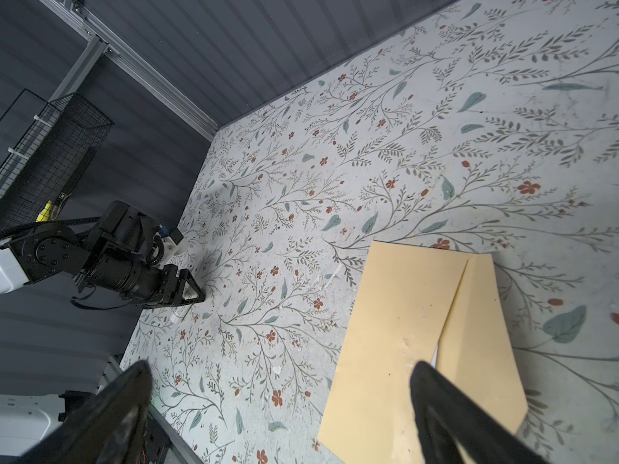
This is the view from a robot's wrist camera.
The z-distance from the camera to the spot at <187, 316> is 52.8 centimeters.
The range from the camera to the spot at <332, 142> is 47.4 centimeters.
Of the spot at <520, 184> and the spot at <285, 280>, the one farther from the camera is the spot at <285, 280>.
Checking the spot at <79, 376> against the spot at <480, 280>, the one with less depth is the spot at <480, 280>.
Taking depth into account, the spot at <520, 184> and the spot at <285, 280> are 30.1 centimeters apart.
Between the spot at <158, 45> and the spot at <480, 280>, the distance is 86.4 centimeters.
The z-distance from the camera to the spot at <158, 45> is 65.5 centimeters.
